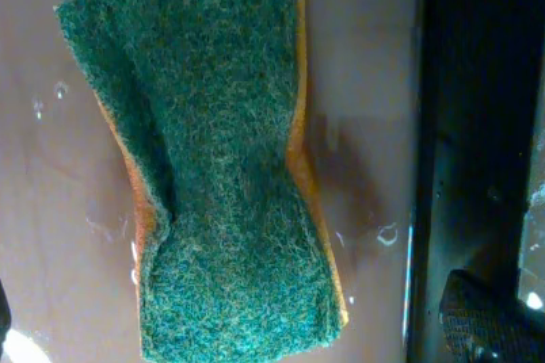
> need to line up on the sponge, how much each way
left by 1 cm / up by 5 cm
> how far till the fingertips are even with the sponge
2 cm
